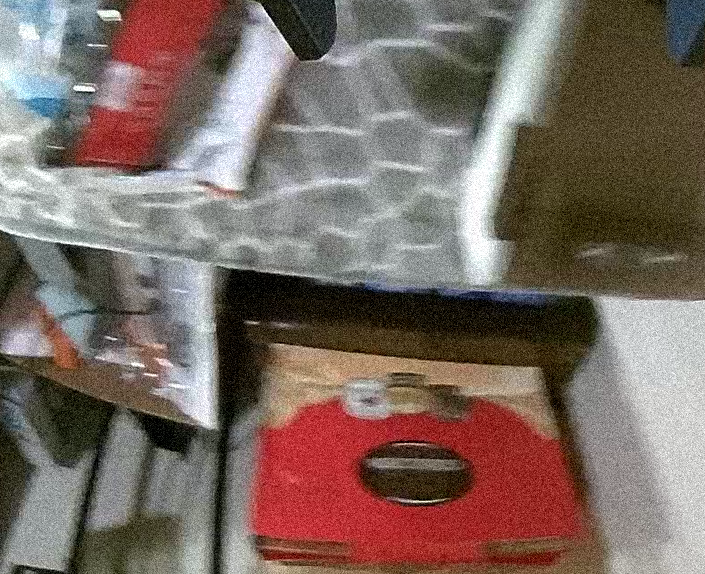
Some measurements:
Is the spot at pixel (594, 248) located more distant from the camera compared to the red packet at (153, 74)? Yes
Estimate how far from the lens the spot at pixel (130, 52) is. Around 19.3 centimetres
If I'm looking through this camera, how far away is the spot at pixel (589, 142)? Around 25.1 centimetres
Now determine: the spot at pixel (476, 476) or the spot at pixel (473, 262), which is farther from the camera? The spot at pixel (476, 476)
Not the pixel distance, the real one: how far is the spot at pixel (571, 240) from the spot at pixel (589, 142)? Around 5.1 centimetres
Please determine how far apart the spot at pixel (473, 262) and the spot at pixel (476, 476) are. Around 36.9 centimetres
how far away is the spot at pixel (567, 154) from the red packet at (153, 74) Around 19.9 centimetres
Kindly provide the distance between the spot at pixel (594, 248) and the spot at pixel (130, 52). Around 23.4 centimetres
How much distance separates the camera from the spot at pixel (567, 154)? Around 25.7 centimetres
